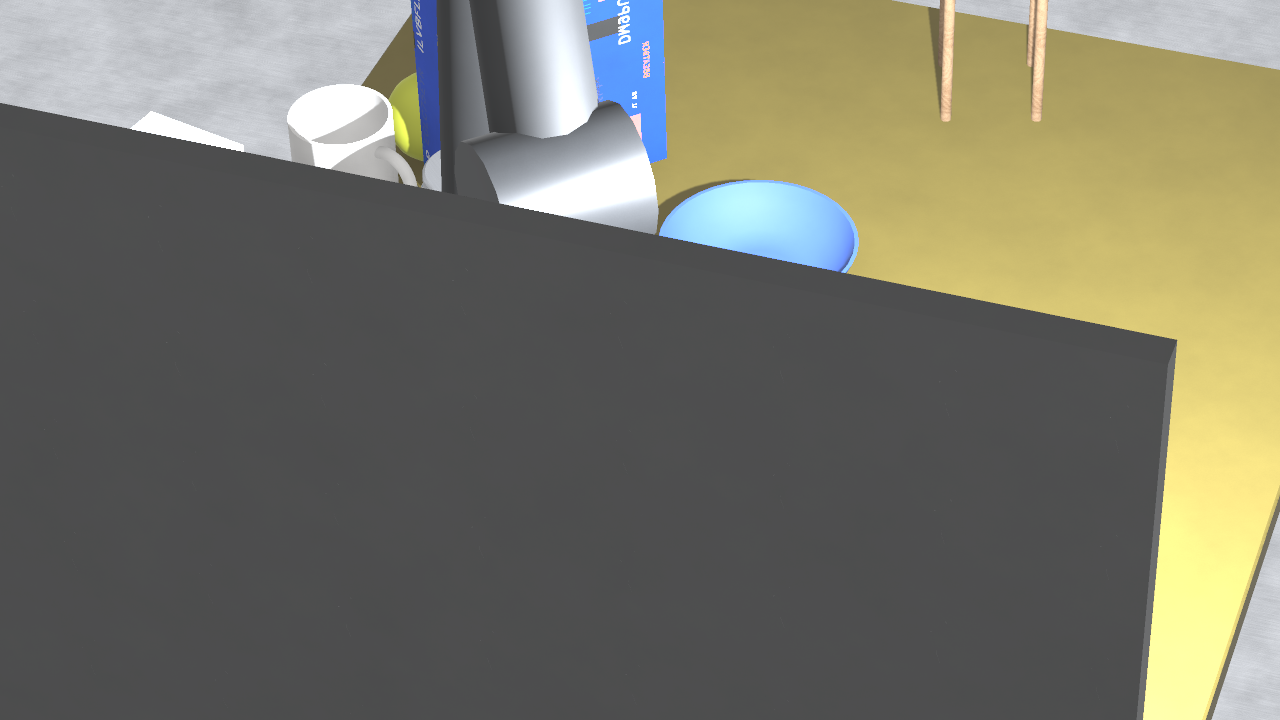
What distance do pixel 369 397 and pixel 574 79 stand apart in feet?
0.79

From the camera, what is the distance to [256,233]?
1.96 metres

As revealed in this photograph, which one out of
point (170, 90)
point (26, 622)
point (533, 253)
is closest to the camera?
point (533, 253)

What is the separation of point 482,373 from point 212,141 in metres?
0.68

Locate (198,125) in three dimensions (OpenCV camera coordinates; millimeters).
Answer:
(-498, -265, 4117)

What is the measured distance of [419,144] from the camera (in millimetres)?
2830

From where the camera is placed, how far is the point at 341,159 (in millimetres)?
2754

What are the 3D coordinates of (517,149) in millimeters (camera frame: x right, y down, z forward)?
(-71, -121, 2101)

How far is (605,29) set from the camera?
2.76 metres

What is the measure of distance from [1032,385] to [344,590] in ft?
1.57

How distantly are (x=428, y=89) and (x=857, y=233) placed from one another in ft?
1.12

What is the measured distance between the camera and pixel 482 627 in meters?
2.10

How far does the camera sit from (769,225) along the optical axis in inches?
109.22

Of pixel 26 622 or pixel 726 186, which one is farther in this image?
pixel 726 186

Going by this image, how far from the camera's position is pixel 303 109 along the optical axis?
9.185 ft

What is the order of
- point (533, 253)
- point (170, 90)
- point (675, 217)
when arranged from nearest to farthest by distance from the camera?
point (533, 253)
point (675, 217)
point (170, 90)

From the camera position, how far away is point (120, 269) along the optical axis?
2018 millimetres

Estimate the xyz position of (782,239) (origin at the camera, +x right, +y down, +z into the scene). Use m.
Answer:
(0.108, -0.091, 2.769)

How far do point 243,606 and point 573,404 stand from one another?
1.010 feet

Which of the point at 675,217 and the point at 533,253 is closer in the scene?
the point at 533,253

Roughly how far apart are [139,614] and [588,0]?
72.8 centimetres

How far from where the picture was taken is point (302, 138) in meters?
2.75
